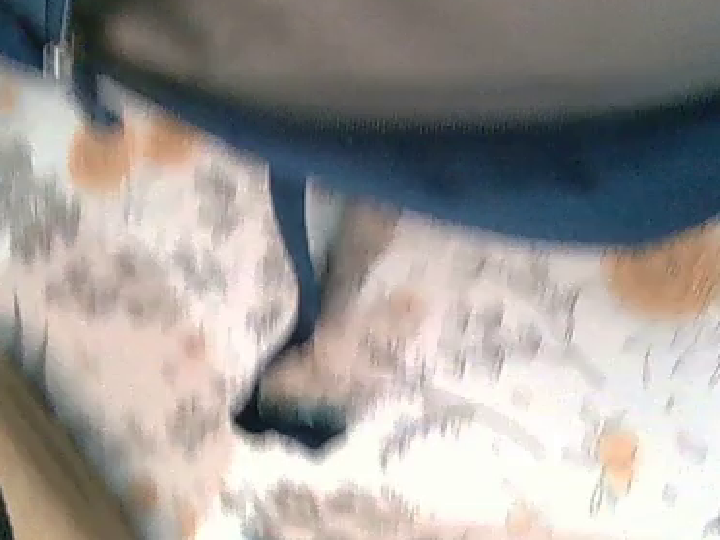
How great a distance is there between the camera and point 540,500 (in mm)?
270

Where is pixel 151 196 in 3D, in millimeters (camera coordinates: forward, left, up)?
(352, 97, 35)

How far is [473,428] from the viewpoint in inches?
11.10

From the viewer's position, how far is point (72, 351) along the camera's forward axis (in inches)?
14.12

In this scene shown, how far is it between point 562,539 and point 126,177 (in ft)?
0.806

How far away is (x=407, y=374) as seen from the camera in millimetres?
294

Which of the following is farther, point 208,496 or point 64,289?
point 64,289

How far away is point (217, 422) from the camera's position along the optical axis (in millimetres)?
324

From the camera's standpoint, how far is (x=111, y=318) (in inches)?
13.88

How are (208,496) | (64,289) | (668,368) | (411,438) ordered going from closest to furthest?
(668,368)
(411,438)
(208,496)
(64,289)

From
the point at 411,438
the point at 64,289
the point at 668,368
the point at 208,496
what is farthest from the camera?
the point at 64,289

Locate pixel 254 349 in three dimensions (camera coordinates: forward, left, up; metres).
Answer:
(0.321, 0.044, -0.033)

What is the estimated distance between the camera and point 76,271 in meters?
0.364

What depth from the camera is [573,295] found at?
0.274 metres

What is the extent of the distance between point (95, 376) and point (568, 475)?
0.213m

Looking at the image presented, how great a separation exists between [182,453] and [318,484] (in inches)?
2.56

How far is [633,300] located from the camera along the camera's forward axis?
0.871 ft

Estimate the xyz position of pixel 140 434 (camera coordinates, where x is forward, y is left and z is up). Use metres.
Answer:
(0.338, 0.097, -0.072)

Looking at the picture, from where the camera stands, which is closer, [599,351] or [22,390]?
[599,351]

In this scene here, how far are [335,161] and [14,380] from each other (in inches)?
8.43

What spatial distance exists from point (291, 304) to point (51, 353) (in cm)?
13.1

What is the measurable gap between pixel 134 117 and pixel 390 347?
17.2 centimetres
